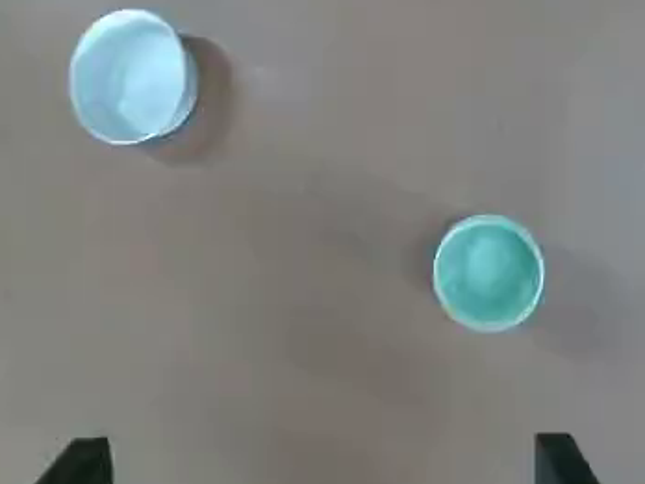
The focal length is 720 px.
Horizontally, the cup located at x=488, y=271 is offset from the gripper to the right.
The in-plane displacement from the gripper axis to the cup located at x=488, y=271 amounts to 10.0 cm to the right and 5.6 cm down.
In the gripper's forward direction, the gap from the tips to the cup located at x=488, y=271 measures 39.9 cm.
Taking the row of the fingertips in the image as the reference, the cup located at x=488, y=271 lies above it.
